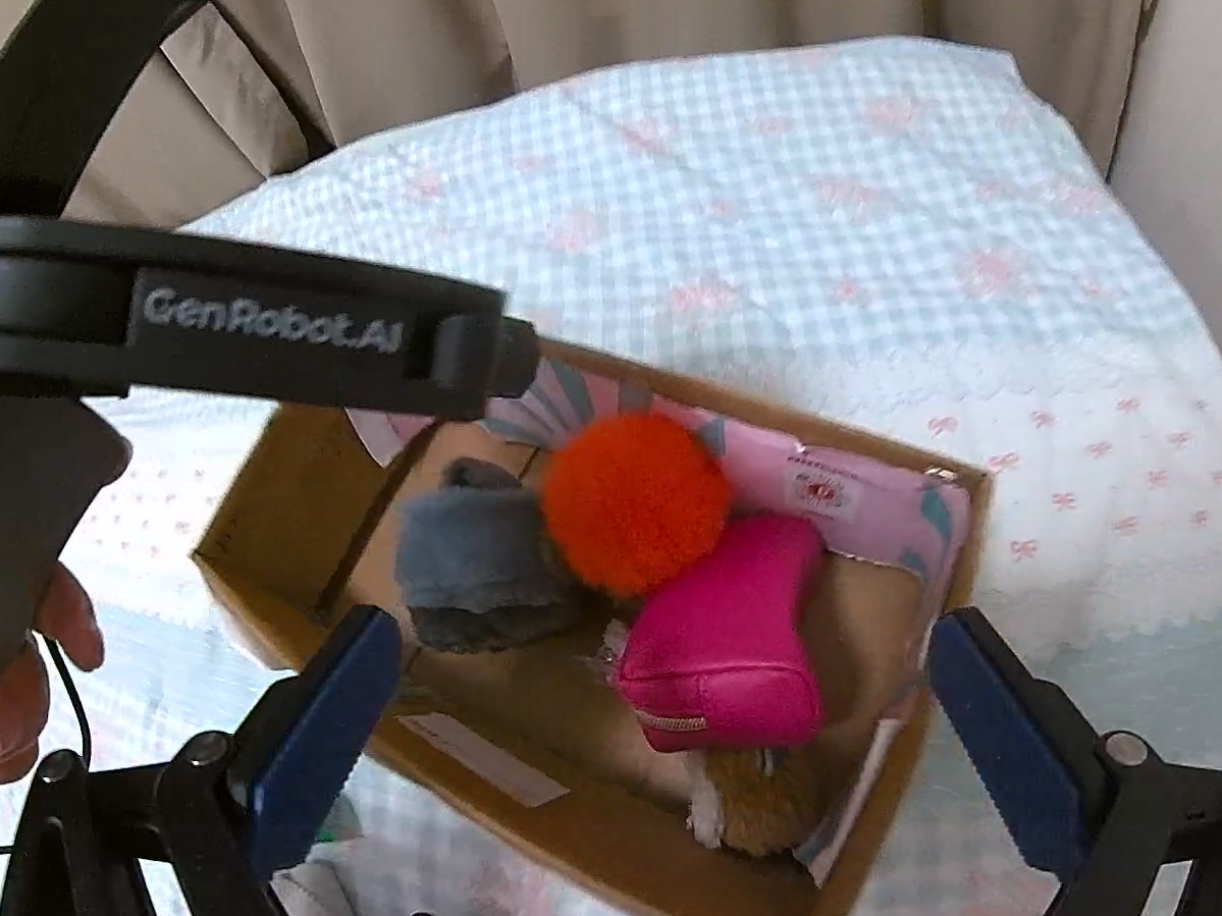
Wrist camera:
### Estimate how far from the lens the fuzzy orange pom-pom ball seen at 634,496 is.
Looks like 0.232 m.

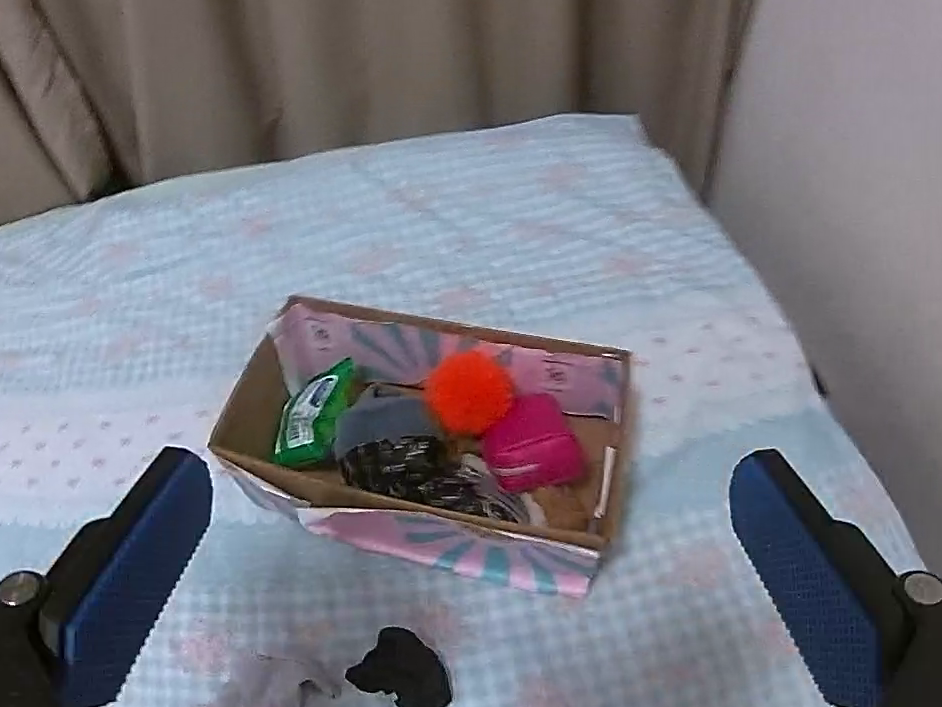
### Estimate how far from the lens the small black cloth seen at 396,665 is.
Looks like 0.373 m.

